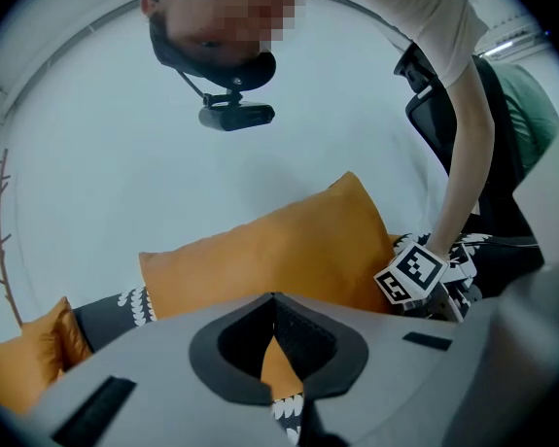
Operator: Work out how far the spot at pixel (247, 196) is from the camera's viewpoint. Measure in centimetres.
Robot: 41.2
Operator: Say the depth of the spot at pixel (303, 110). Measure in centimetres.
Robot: 43.9
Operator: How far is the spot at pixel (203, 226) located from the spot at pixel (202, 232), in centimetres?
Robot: 1.7
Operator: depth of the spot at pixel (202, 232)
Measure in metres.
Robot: 0.386
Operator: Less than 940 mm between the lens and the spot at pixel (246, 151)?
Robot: yes
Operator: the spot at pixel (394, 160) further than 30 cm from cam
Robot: yes
